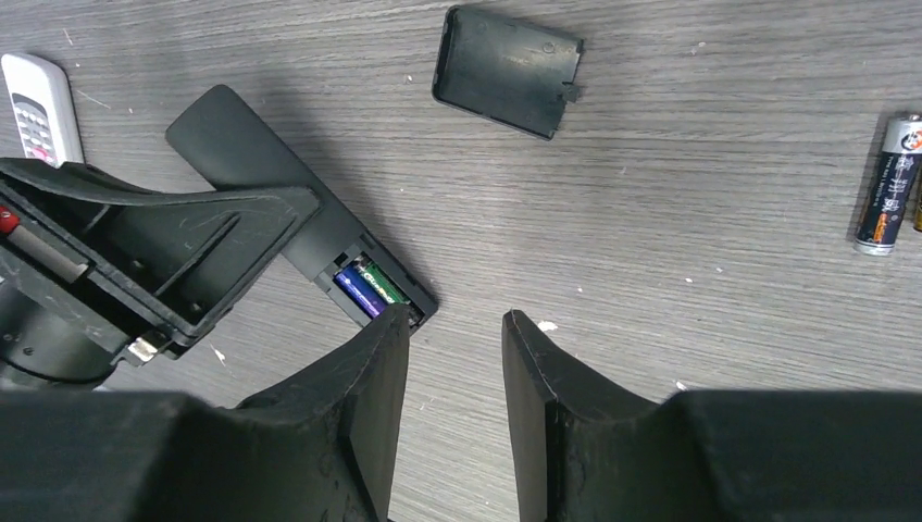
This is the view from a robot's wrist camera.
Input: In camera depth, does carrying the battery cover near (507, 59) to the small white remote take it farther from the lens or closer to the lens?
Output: farther
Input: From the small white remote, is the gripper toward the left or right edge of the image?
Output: right
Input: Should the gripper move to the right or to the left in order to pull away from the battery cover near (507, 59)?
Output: left
